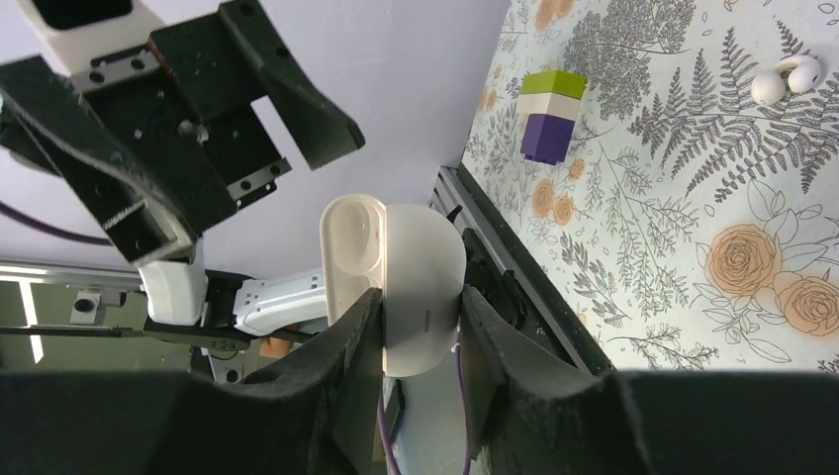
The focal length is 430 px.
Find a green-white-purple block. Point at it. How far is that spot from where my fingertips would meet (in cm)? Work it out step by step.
Where the fingertips would meet: at (421, 295), depth ≈ 14.9 cm
Green-white-purple block: at (546, 141), depth ≈ 39.7 cm
Forward = object depth - fingertip depth = 39.7 - 14.9 = 24.8 cm
Right of the fingertips ≈ 11.5 cm
Down from the fingertips ≈ -11.2 cm
Distance = √(forward² + right² + down²) = √(24.8² + 11.5² + (-11.2)²) = 29.5 cm
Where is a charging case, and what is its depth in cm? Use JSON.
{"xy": [392, 246], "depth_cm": 12.2}
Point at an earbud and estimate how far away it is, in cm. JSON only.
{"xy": [805, 76], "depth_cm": 20.5}
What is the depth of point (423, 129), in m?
0.738
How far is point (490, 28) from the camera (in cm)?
67.0
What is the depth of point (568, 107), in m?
0.390
